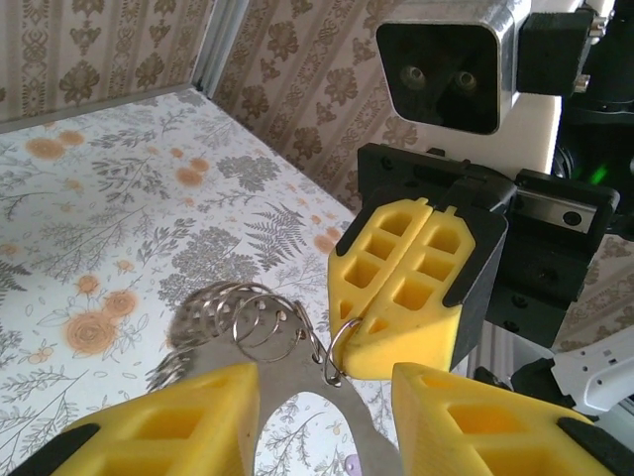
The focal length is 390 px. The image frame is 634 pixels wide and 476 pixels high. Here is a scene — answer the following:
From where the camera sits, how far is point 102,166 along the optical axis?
1.698ft

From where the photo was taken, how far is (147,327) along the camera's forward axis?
406 mm

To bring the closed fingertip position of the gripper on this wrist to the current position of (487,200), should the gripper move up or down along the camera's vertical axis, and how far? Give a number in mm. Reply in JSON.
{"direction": "up", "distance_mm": 48}

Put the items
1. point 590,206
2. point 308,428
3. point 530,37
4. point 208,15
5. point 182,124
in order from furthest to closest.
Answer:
1. point 208,15
2. point 182,124
3. point 308,428
4. point 590,206
5. point 530,37

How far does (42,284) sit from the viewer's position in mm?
381

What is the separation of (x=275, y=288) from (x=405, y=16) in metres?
0.444

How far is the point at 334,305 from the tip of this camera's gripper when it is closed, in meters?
0.038

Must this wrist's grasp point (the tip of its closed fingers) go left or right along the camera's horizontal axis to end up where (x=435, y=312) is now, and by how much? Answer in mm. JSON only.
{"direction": "right", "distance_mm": 33}

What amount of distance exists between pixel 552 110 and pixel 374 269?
8.3cm

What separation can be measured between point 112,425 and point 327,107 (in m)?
0.749

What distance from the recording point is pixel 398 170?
169mm

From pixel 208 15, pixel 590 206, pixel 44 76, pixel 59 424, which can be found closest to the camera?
pixel 590 206

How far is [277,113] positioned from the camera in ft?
2.634

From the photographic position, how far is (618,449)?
0.186 ft

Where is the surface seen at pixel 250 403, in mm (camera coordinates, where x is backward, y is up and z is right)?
(-84, -36, -15)

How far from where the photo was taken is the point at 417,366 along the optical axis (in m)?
0.086

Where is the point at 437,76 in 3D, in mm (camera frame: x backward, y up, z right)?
(-126, 53, 38)

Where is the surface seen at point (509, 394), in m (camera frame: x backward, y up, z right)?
(-0.072, -0.029, 0.036)

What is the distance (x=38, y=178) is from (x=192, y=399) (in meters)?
0.506

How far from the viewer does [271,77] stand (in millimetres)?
772

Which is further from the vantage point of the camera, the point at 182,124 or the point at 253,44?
the point at 253,44

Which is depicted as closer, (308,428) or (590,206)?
(590,206)

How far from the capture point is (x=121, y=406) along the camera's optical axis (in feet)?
0.229

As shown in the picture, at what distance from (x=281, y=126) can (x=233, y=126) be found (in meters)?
0.113

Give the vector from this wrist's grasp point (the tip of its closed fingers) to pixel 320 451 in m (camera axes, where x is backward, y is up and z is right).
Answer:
(-0.318, -0.194, -0.002)

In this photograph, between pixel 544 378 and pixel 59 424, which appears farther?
pixel 544 378

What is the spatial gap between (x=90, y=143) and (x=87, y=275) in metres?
0.224
